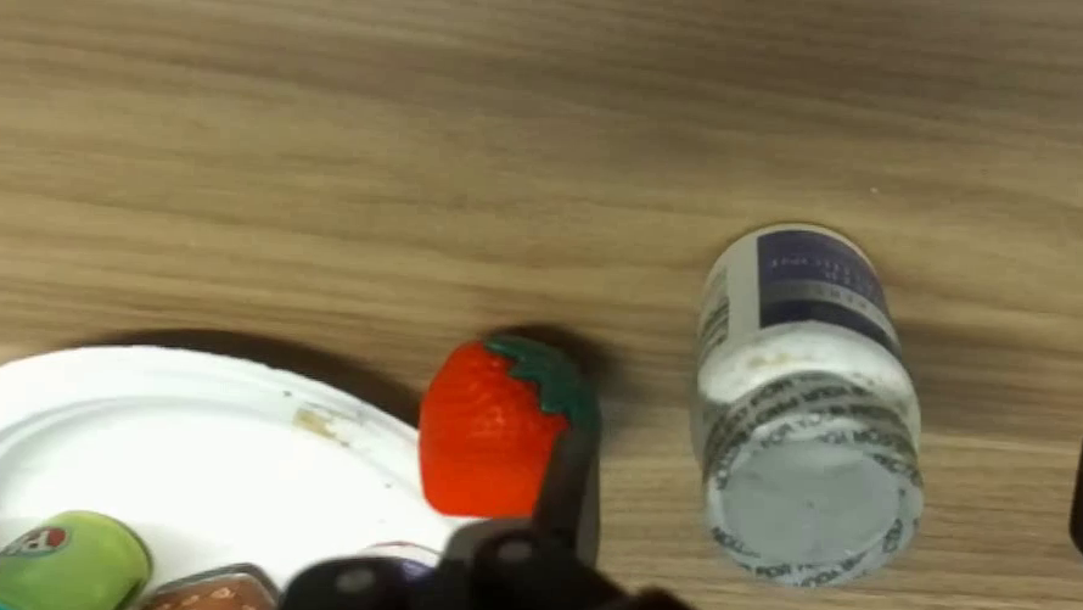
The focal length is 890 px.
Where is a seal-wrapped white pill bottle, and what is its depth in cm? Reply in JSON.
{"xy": [811, 396], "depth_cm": 16.0}
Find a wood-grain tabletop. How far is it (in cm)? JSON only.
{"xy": [254, 175], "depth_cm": 22.8}
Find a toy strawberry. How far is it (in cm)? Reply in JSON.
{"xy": [492, 430], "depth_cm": 21.3}
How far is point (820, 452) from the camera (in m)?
0.157
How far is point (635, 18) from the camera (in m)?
0.205
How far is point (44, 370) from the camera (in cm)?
23.5
